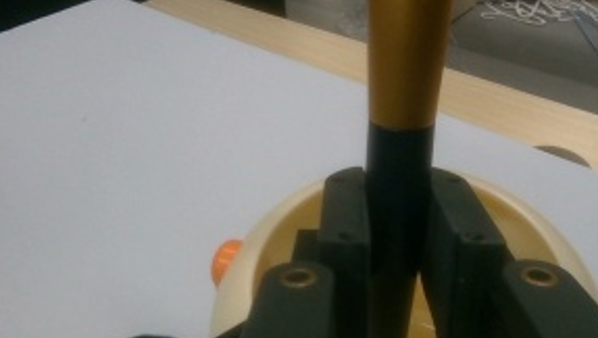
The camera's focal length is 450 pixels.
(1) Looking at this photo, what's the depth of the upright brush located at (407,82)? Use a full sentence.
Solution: The estimated depth of the upright brush located at (407,82) from the camera is 7.5 cm.
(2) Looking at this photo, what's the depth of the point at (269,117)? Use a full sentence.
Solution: The estimated depth of the point at (269,117) from the camera is 35.2 cm.
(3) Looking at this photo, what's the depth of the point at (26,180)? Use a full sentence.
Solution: The estimated depth of the point at (26,180) from the camera is 32.4 cm.
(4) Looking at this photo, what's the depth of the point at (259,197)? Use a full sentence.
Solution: The estimated depth of the point at (259,197) from the camera is 28.6 cm.
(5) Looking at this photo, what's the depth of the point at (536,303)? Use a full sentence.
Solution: The estimated depth of the point at (536,303) from the camera is 6.0 cm.
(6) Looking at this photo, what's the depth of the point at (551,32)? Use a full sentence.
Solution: The estimated depth of the point at (551,32) from the camera is 178.6 cm.
